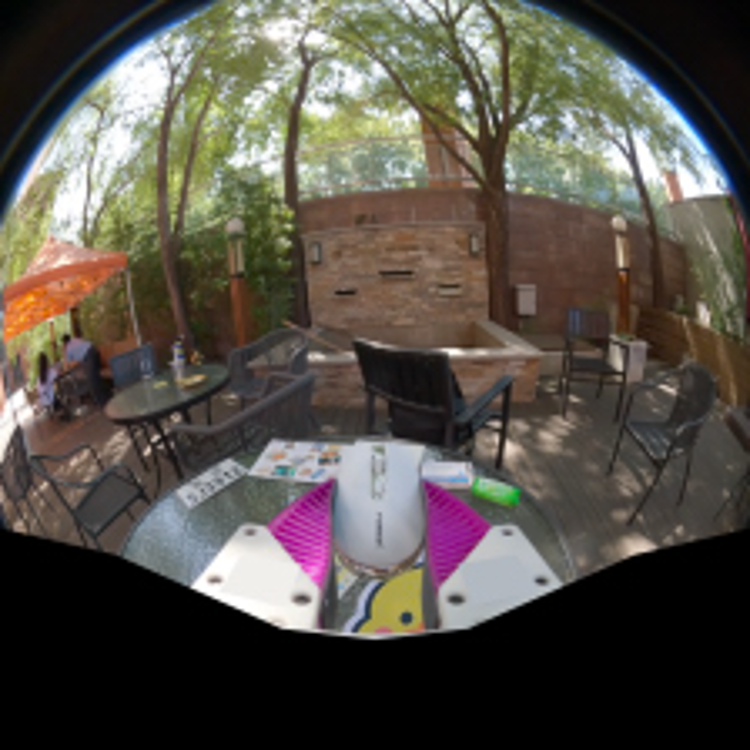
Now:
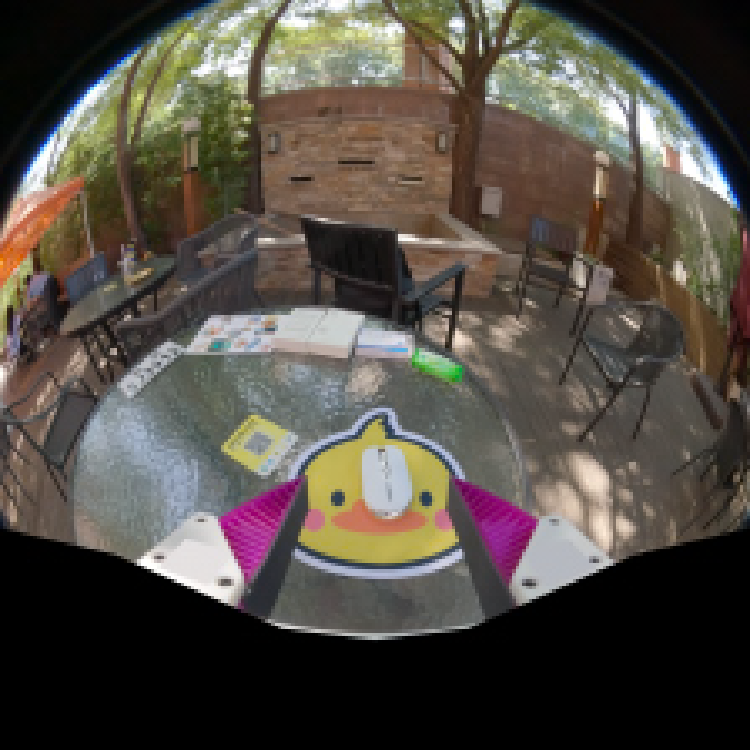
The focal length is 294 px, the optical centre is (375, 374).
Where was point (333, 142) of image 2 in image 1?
[372, 253]
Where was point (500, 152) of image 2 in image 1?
[528, 245]
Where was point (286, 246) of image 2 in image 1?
[336, 363]
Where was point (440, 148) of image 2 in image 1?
[473, 252]
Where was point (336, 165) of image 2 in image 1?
[378, 278]
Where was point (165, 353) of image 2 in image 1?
[227, 471]
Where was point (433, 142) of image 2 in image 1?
[466, 246]
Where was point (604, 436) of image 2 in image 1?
[651, 512]
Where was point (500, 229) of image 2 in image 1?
[537, 326]
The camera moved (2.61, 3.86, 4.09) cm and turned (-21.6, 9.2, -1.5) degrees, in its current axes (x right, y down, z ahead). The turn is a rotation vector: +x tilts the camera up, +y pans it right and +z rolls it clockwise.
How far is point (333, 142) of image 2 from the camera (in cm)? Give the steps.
Match in image 1: (372, 253)
Lens distortion: too large to triangulate
Depth: about 292.9 cm
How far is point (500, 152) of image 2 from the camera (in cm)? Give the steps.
Match in image 1: (528, 245)
Lens distortion: too large to triangulate
Depth: about 301.2 cm
